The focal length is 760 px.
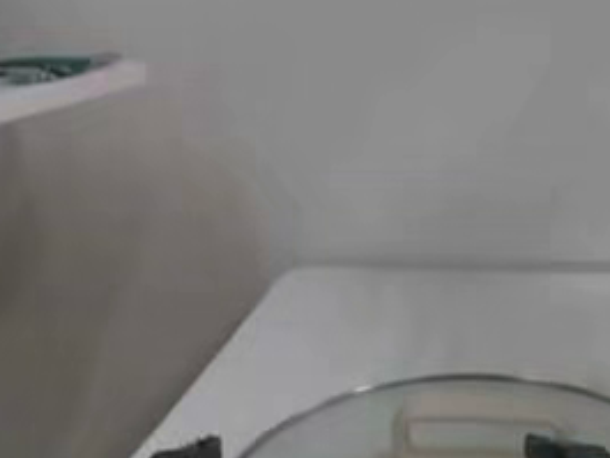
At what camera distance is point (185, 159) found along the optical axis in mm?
773

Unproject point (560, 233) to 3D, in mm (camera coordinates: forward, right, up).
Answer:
(686, 235, -4)

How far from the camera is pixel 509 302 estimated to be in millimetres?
630

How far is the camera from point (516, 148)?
675 mm

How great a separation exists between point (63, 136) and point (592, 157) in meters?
0.526

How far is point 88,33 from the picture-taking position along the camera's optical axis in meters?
0.762

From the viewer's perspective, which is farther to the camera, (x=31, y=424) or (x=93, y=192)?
(x=31, y=424)

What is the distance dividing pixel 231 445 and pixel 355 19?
15.66 inches

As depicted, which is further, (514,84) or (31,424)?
(31,424)

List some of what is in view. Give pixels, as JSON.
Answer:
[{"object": "cover", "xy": [514, 445]}]

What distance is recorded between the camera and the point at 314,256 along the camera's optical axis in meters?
0.765

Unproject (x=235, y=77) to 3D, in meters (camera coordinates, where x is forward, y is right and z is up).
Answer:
(0.732, -0.065, 0.143)

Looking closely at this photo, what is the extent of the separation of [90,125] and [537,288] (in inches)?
18.58

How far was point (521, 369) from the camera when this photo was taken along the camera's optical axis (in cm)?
52.0

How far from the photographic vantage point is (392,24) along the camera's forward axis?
67.5 centimetres

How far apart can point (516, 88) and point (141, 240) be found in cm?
41.4

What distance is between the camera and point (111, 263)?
0.835 meters

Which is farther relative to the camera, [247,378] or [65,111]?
[65,111]
